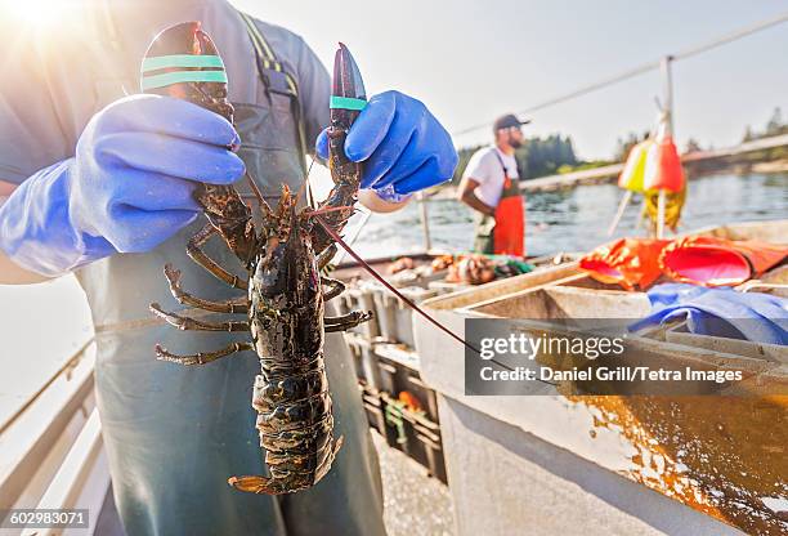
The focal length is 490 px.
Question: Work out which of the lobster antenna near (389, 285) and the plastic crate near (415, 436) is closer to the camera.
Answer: The lobster antenna

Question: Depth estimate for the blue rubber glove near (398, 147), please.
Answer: 48 cm

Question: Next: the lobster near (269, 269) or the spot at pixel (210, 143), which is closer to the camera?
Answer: The spot at pixel (210, 143)

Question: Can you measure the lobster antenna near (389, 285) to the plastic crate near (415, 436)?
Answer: 63 cm

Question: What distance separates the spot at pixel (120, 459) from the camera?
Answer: 52 cm

